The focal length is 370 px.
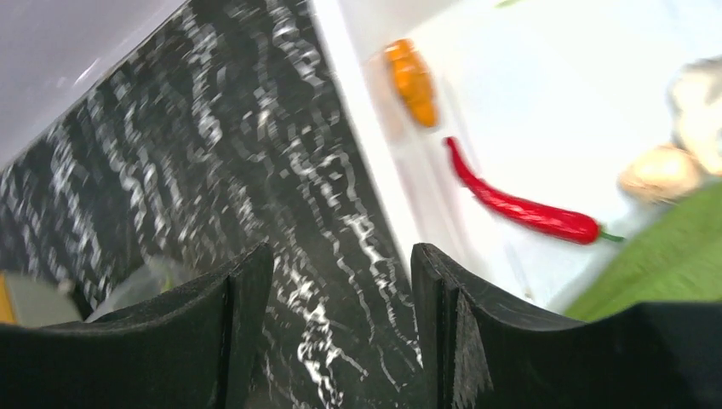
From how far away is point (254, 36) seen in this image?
0.465 metres

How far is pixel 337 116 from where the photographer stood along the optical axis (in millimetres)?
423

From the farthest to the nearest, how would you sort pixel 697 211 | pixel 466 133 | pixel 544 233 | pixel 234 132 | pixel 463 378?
1. pixel 234 132
2. pixel 466 133
3. pixel 544 233
4. pixel 697 211
5. pixel 463 378

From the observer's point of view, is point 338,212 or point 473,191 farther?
point 338,212

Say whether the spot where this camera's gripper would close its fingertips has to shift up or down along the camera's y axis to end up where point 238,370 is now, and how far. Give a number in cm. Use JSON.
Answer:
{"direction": "down", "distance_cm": 2.8}

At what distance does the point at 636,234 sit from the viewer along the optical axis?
29.1 centimetres

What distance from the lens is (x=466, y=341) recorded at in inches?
2.95

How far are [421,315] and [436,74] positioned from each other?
0.314 m

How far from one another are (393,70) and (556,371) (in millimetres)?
326

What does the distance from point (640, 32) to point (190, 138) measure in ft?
1.692

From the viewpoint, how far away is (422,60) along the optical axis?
38.4 cm

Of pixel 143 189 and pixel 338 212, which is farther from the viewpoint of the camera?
pixel 143 189

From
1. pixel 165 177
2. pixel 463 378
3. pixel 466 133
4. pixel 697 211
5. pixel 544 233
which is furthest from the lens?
pixel 165 177

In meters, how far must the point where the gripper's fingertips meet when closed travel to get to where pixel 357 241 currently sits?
0.266

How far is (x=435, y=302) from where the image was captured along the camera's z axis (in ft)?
0.332

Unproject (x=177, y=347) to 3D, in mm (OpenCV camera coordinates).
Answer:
(-33, 25, 66)

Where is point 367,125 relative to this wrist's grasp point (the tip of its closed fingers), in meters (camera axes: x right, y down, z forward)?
(0.012, -0.074, 0.107)

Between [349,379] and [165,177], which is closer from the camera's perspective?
[349,379]

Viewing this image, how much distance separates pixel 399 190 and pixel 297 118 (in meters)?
0.240

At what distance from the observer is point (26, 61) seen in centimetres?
51.7

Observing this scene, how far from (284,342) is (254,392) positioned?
0.274 feet

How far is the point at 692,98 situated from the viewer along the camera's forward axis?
279mm

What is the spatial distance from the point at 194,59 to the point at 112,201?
25.4 cm

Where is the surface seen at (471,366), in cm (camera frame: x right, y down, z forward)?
(2.1, 3.1, 7.2)

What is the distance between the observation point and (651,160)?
28.6cm

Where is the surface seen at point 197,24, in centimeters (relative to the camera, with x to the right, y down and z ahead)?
(-22.3, -25.1, 49.9)

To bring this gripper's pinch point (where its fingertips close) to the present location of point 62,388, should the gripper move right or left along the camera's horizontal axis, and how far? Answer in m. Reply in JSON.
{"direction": "left", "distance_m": 0.028}
